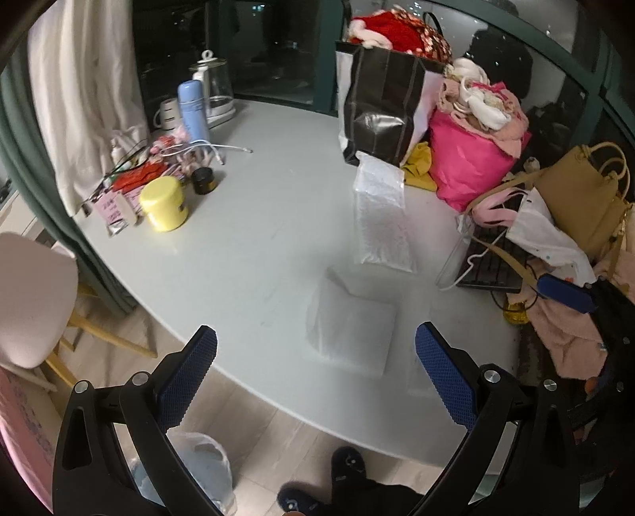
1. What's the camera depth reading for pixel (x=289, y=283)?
Approx. 35.3 centimetres.
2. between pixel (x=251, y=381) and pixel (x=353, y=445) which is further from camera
Pixel (x=353, y=445).
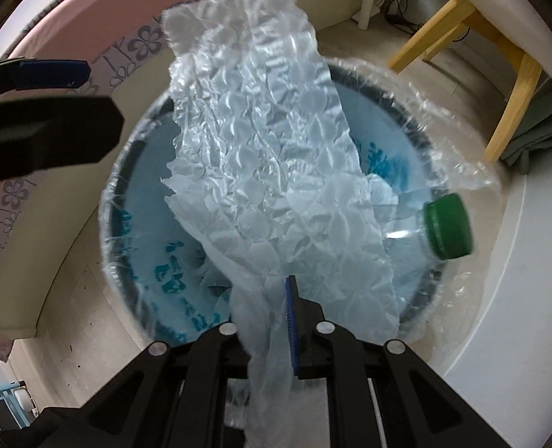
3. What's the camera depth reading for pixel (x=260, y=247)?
Approx. 12.2 centimetres.
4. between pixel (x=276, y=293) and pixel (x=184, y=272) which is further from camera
Pixel (x=184, y=272).
